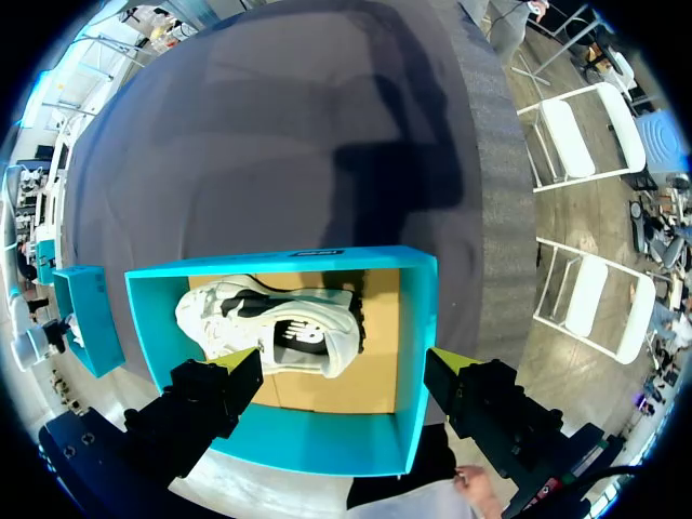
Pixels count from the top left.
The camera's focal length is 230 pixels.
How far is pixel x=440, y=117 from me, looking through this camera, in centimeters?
It's 27.7 centimeters away.

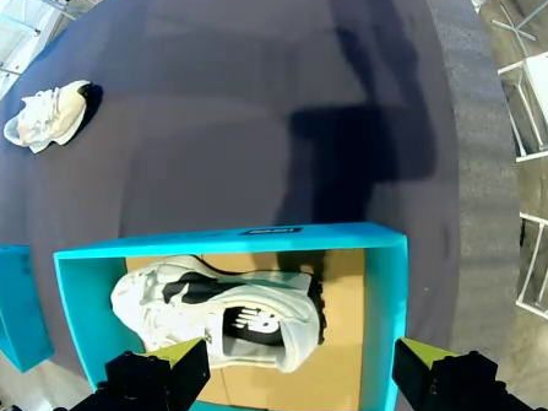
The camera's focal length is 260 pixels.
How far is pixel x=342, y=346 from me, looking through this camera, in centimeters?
It's 29.6 centimeters away.

